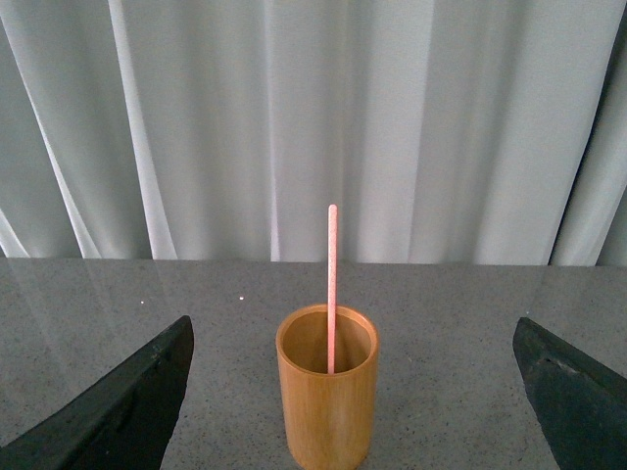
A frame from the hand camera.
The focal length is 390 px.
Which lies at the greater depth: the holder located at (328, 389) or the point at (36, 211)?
The point at (36, 211).
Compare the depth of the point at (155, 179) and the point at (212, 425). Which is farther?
The point at (155, 179).
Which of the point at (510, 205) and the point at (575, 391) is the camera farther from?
The point at (510, 205).
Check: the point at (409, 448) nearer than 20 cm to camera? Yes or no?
No.
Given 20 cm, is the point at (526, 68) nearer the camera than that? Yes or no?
No.
